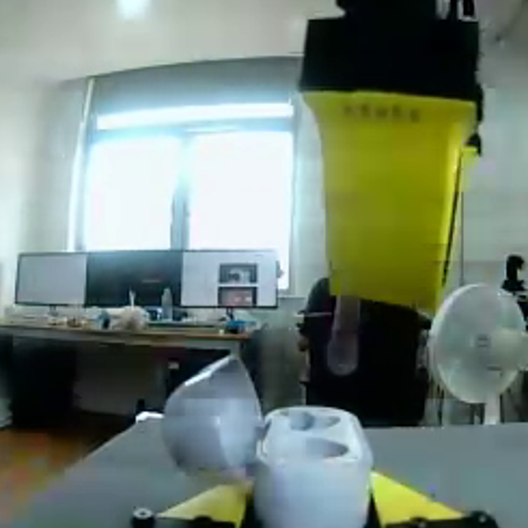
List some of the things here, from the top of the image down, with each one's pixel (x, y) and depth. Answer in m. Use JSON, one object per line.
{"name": "computer monitor", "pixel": [143, 276], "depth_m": 2.501}
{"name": "computer monitor", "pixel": [48, 279], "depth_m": 2.504}
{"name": "computer monitor", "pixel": [212, 279], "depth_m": 2.498}
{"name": "black office chair", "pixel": [386, 388], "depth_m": 1.776}

